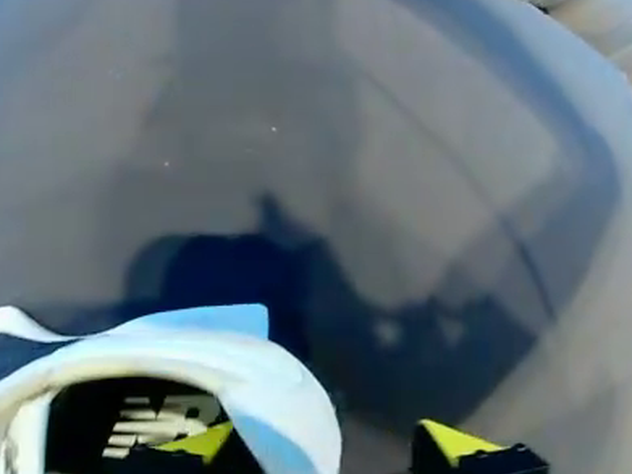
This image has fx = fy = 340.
From the camera's point of view, which is nearer: pixel 157,421 or pixel 564,83? Pixel 157,421
So how far away from us is pixel 136,269 in this picture? Measure in mm. 165 millimeters
Which sits in front relative to the camera, pixel 497,351 or pixel 125,143? Pixel 125,143
Can you estimate how far pixel 497,351 is from pixel 474,350? Measure in mm. 22 millimeters
Give me the direct distance from pixel 157,421 to pixel 125,143. Measure in mm. 152 millimeters
Is distance camera to pixel 146,175 smaller than 100 millimeters? Answer yes or no. No
